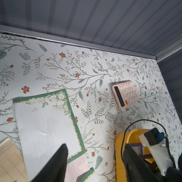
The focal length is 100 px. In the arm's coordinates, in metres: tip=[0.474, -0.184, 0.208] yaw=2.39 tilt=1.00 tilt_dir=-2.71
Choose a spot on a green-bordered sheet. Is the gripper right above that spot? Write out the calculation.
Green-bordered sheet: pixel (47, 122)
Where the gripper would land: (55, 144)
Offset right in the image ≈ -0.026 m
Offset up in the image ≈ 0.044 m
Image right, in the arm's axes = (cos(yaw), sin(yaw)) = (cos(2.39), sin(2.39)) = (-0.731, 0.683)
Image up, in the arm's axes = (-sin(yaw), cos(yaw)) = (-0.683, -0.731)
Move = offset right × image right + offset up × image up = -0.026 × (-0.731, 0.683) + 0.044 × (-0.683, -0.731) = (-0.011, -0.050) m
Goal = tip + move = (0.474, -0.184) + (-0.011, -0.050) = (0.463, -0.234) m
Length of the move = √((-0.011)² + (-0.050)²) = 0.051 m
Lined up (within 0.02 m)? 0.051 ≥ 0.02, so no
